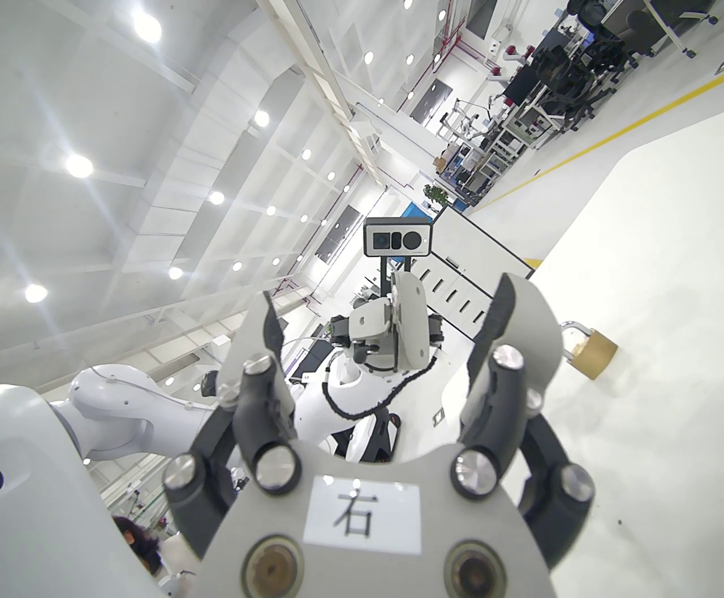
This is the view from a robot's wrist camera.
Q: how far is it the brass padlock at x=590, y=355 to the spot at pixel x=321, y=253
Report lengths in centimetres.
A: 720.6 cm
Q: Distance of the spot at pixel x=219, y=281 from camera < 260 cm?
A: no
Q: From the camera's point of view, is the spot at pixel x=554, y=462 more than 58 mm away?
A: yes
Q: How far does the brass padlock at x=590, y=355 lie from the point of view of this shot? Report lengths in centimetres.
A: 27.1 cm
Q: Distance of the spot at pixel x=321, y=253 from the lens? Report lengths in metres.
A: 7.291 m
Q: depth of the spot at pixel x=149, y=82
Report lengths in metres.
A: 2.504 m
